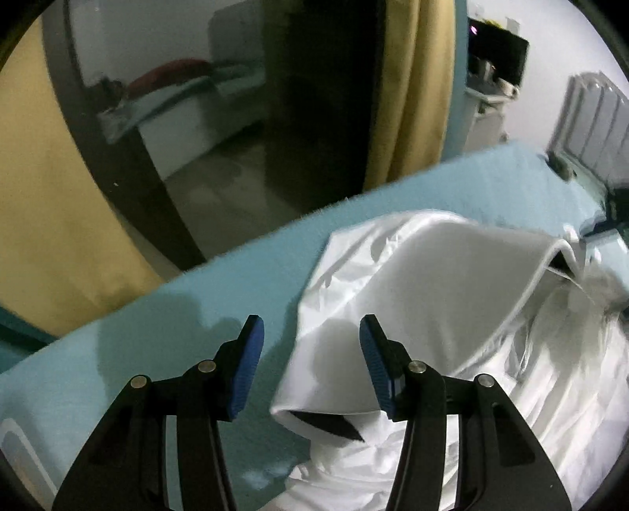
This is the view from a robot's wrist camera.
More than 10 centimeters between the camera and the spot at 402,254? Yes.
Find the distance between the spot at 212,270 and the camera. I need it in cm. 17
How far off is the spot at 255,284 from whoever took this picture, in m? 0.16
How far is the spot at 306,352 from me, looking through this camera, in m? 0.13
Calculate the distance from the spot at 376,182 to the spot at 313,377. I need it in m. 0.78
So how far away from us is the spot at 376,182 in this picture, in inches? 31
